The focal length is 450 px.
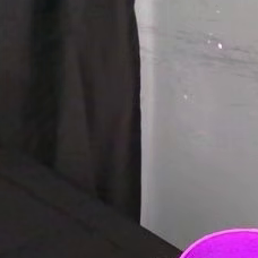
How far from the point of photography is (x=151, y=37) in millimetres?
927

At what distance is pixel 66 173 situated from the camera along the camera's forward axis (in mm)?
955

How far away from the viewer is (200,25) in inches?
31.85

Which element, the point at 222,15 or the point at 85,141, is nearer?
the point at 222,15

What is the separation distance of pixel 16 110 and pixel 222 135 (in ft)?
1.262

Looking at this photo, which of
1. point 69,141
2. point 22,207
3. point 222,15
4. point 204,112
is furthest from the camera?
point 69,141

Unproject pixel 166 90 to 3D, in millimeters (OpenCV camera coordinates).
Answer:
(80, -81, 929)

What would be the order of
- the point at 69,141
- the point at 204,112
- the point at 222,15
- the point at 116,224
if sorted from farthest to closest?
the point at 69,141
the point at 204,112
the point at 222,15
the point at 116,224

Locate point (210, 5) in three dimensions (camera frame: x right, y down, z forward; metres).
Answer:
(0.145, -0.220, 0.777)

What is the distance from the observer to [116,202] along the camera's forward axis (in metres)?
1.003

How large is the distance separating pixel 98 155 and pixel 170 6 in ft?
1.119

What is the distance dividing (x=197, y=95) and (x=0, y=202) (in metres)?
0.403

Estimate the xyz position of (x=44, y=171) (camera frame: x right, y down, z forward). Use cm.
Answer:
(-13.2, 6.8, 75.3)

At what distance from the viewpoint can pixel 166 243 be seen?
54.5cm

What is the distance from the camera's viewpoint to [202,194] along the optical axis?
0.923 m

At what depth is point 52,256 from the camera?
53.9 cm

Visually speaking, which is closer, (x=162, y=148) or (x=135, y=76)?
(x=135, y=76)

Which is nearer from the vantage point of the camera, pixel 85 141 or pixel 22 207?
pixel 22 207

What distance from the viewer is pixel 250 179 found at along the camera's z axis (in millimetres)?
803

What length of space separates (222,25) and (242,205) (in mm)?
341

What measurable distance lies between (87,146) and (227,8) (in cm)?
40.0

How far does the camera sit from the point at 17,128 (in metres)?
0.886

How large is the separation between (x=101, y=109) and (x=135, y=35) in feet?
0.536
